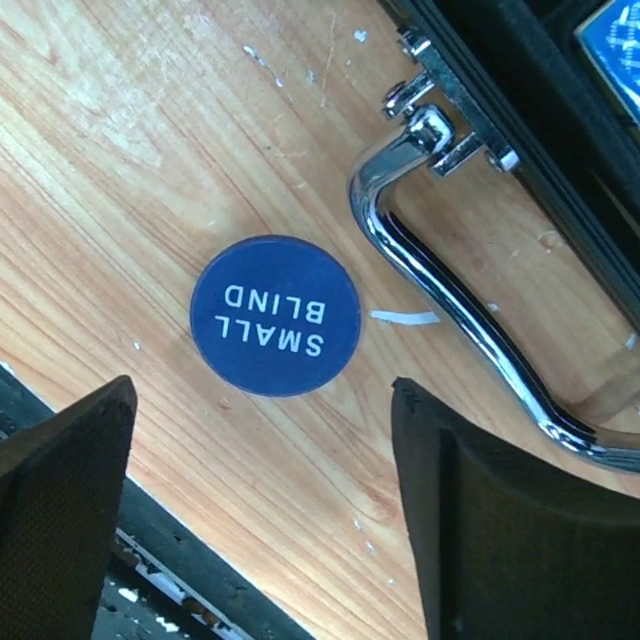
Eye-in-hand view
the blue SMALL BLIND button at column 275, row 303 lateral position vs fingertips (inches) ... right: 0.1
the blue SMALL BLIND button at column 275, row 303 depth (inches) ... 6.1
